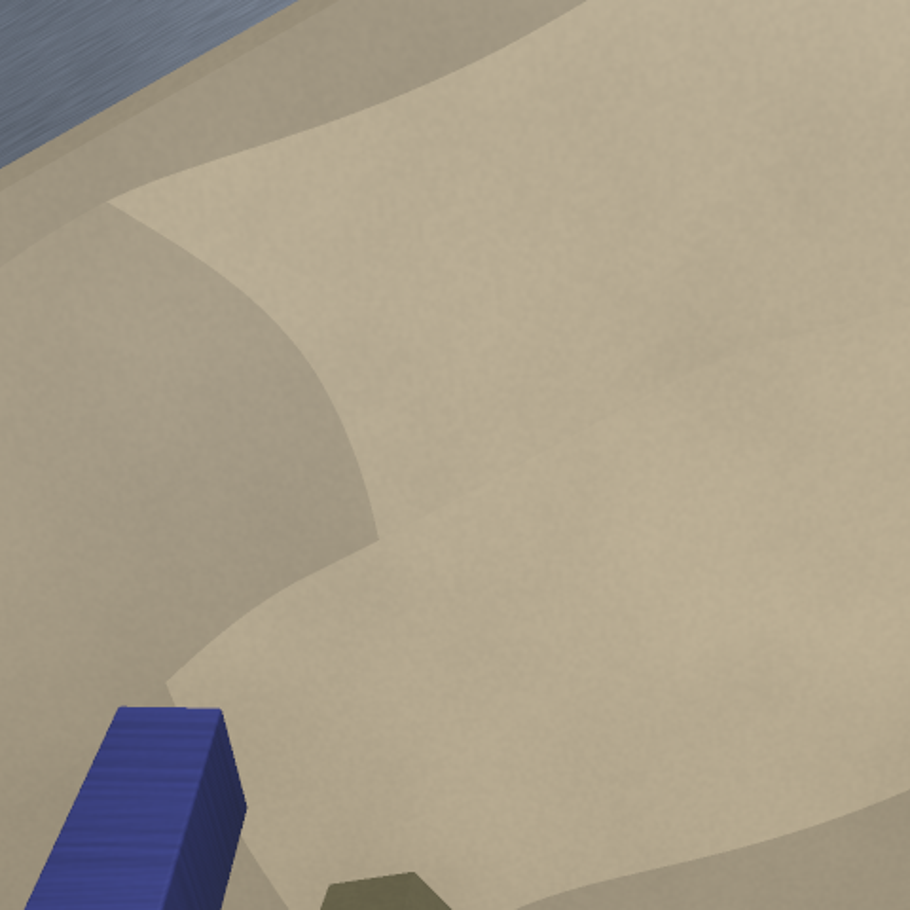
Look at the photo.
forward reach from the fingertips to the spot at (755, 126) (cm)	2.9
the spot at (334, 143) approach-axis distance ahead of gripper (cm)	2.9
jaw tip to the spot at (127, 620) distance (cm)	4.9
